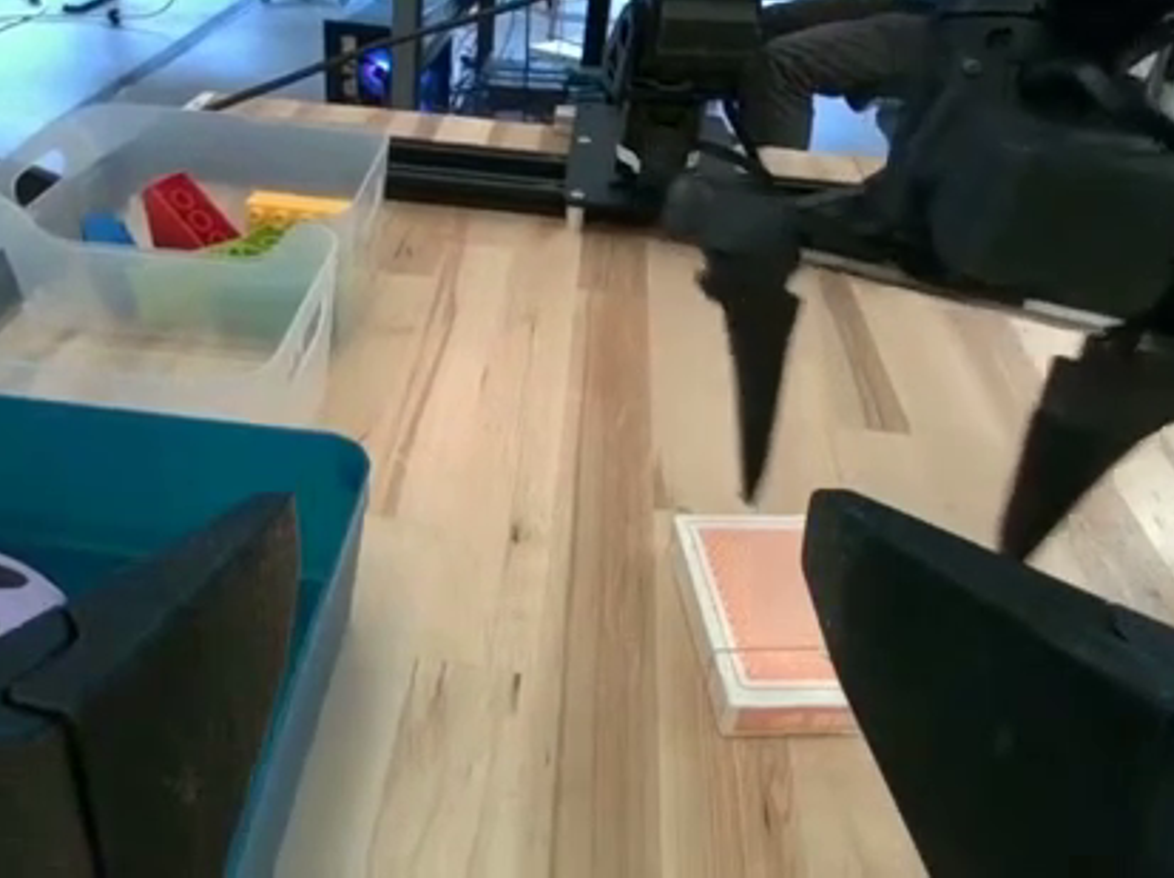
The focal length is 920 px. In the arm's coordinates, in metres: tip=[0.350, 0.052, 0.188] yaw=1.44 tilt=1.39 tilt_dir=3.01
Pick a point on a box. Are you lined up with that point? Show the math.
Box: at (777, 694)
Spot straight below the gripper: below the image
Error right in the image ≈ 0.092 m
Error up in the image ≈ 0.126 m
Image right, in the arm's axes = (cos(yaw), sin(yaw)) = (cos(1.44), sin(1.44)) = (0.130, 0.991)
Image up, in the arm's axes = (-sin(yaw), cos(yaw)) = (-0.991, 0.130)
Move = error right × image right + error up × image up = 0.092 × (0.130, 0.991) + 0.126 × (-0.991, 0.130) = (-0.113, 0.108) m
Goal = tip + move = (0.350, 0.052) + (-0.113, 0.108) = (0.237, 0.160) m
Distance to move = √((-0.113)² + 0.108²) = 0.156 m
Lined up (within 0.02 m)? 0.156 ≥ 0.02, so no
